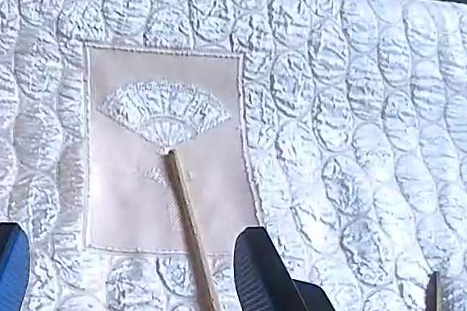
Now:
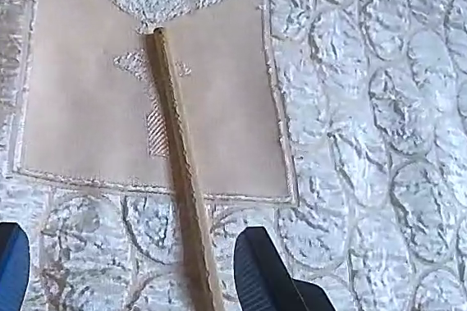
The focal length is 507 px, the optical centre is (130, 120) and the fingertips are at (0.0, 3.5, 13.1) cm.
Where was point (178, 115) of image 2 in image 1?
[187, 204]
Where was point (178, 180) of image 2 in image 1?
[190, 245]
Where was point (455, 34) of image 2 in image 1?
[391, 122]
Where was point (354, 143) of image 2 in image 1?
[311, 211]
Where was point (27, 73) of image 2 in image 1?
[89, 185]
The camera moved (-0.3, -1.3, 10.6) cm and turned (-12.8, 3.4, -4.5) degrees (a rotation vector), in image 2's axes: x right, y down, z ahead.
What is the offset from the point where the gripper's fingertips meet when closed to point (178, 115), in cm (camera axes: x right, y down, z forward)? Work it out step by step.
Match in image 1: (187, 204)
Lens distortion: too large to triangulate
Depth ≈ 18.6 cm
Right of the camera = (x − centre x) × depth / focal length = (178 − 130) × 18.6 / 507 = 1.8 cm
Down from the camera = (y − centre y) × depth / focal length = (115 − 120) × 18.6 / 507 = -0.2 cm
From the fingertips = (right, down, depth) − fingertips = (1.8, -0.2, 18.6) − (0.0, 3.5, 13.1) = (1.8, -3.7, 5.5) cm
Between the fingers? no
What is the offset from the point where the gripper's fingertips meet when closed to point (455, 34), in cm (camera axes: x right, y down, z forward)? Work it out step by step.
Match in image 1: (391, 122)
Lens distortion: too large to triangulate
Depth ≈ 22.5 cm
Right of the camera ≈ 17.2 cm
Down from the camera ≈ -4.6 cm
From the fingertips = (right, down, depth) − fingertips = (17.2, -4.6, 22.5) − (0.0, 3.5, 13.1) = (17.2, -8.1, 9.4) cm
Between the fingers? no
